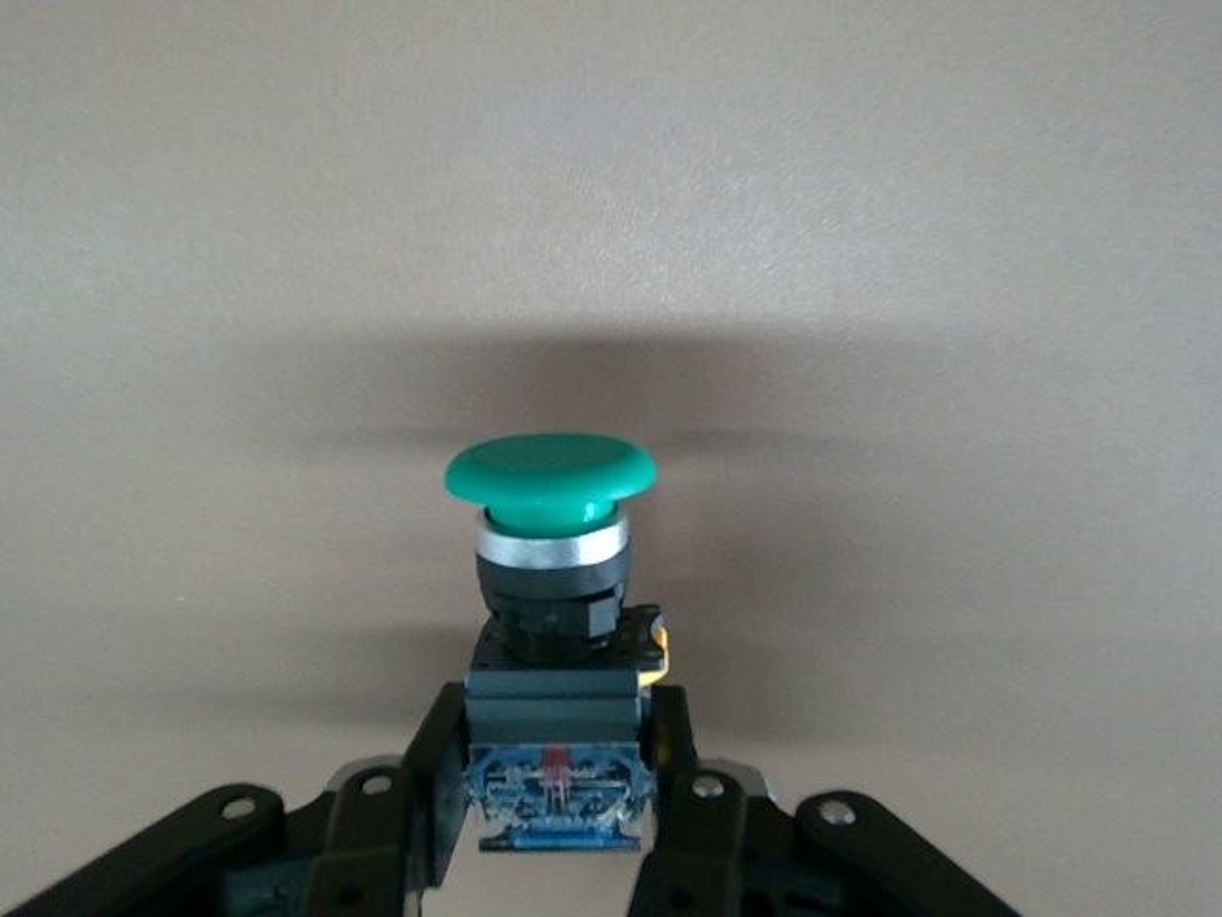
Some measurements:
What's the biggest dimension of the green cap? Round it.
4 cm.
